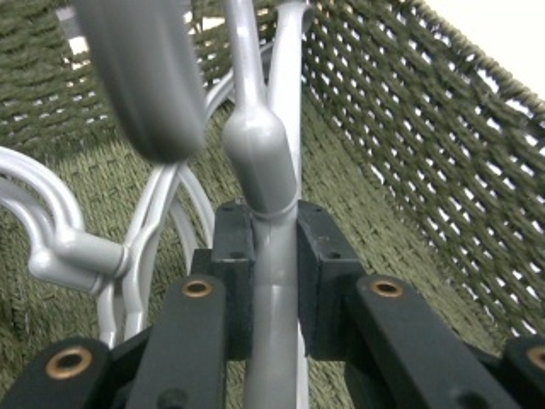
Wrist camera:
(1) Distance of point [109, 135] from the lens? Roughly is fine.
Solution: Roughly 27cm
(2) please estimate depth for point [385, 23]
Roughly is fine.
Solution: Roughly 22cm
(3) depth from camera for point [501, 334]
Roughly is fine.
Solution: Roughly 22cm
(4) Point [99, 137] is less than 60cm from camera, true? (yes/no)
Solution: Yes
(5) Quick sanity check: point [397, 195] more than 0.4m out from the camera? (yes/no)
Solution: No
